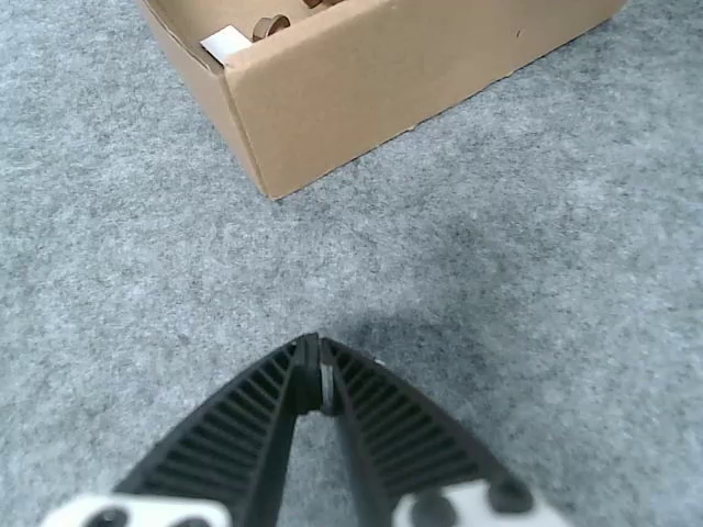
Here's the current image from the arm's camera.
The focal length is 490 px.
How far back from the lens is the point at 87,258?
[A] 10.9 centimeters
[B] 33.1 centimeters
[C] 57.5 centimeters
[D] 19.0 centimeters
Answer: D
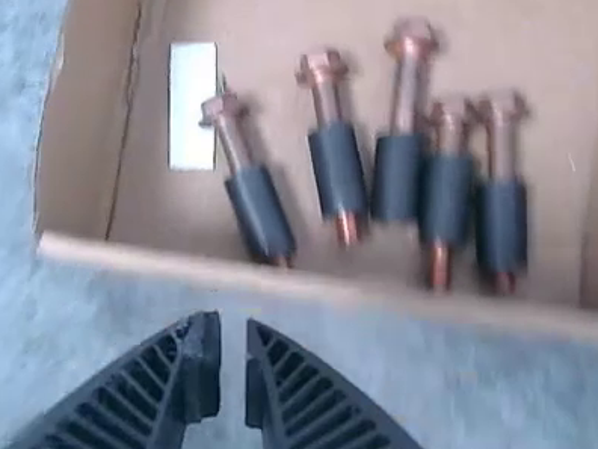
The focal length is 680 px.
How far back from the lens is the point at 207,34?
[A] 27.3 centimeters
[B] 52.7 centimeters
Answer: A
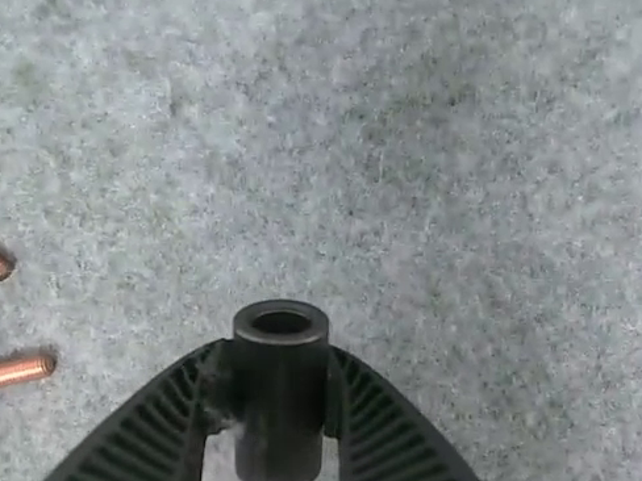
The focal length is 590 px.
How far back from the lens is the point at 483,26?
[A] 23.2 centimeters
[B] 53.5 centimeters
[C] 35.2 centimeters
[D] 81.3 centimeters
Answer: A
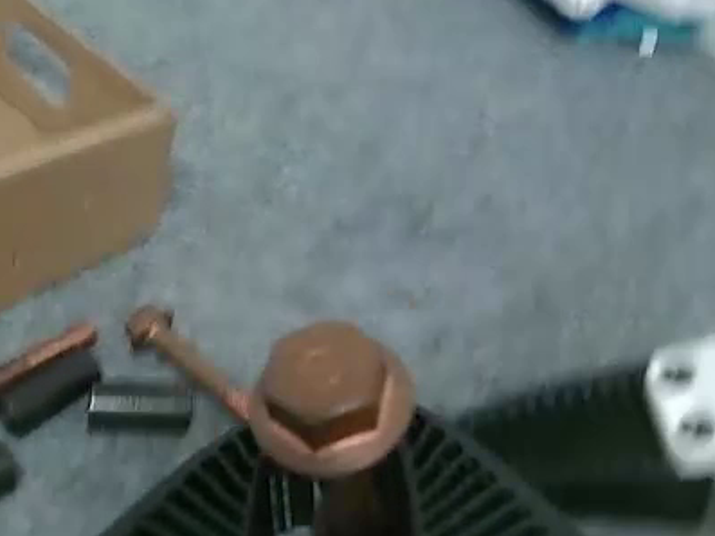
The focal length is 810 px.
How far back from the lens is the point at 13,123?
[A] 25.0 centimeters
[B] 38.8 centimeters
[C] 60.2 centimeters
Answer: B
